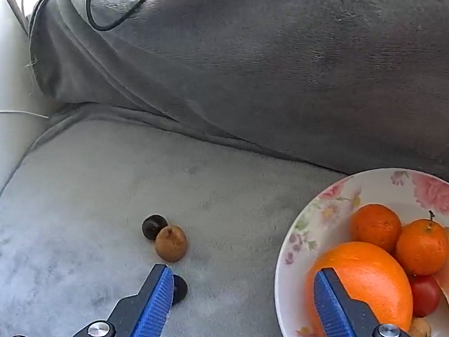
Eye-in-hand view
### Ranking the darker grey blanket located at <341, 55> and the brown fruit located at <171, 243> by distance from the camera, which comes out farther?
The brown fruit is further away.

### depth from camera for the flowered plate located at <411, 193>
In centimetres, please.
I'd say 20.7 centimetres.

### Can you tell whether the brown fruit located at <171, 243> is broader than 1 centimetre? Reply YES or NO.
YES

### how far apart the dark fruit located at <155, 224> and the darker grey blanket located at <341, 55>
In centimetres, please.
Around 19.5 centimetres.

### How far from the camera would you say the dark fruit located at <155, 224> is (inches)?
9.8 inches.

